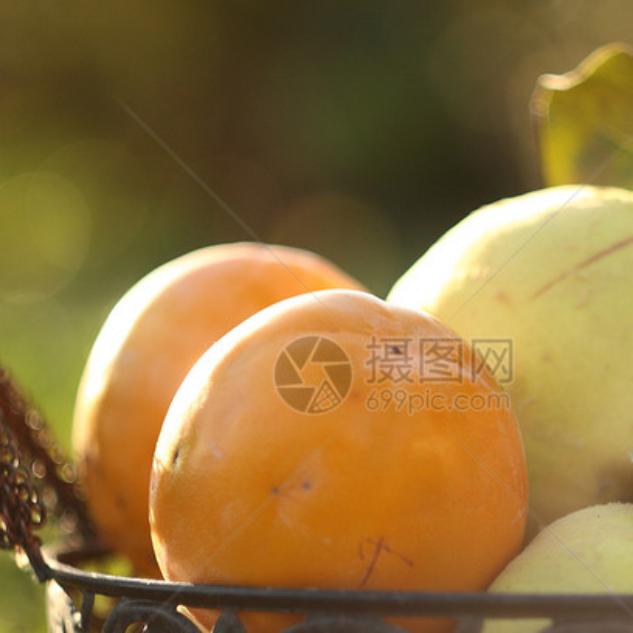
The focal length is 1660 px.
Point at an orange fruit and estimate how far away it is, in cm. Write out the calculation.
Position in the image: (340, 458)
Endpoints: (154, 467), (523, 452)
Span in the image = sqrt((523 - 154)**2 + (467 - 452)**2) = 369 px
Real span ~ 6.9 cm
Depth = focal length * real span / span in the image = 1660 * 6.9 / 369 = 31.0 cm
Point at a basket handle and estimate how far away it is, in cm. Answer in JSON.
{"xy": [0, 442], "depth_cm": 32.9}
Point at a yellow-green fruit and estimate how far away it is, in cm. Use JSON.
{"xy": [607, 332], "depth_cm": 35.7}
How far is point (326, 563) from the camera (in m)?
0.304
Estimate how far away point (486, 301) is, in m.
0.365
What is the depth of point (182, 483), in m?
0.312
